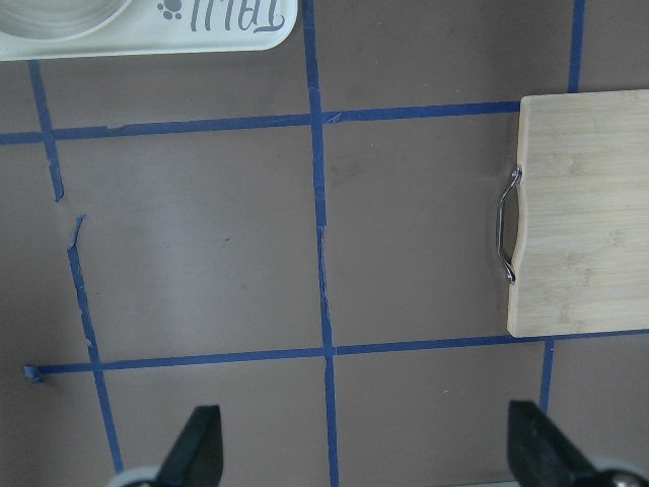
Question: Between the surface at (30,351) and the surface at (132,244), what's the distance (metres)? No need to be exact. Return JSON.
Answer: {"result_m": 0.17}

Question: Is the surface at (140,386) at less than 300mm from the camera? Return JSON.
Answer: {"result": false}

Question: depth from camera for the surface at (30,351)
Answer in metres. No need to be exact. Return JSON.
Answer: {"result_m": 0.49}

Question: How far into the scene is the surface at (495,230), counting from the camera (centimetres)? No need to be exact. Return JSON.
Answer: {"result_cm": 47}

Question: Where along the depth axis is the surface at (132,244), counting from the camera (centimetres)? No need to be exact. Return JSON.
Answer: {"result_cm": 46}

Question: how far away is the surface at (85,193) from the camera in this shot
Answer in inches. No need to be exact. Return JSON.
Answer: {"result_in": 17}

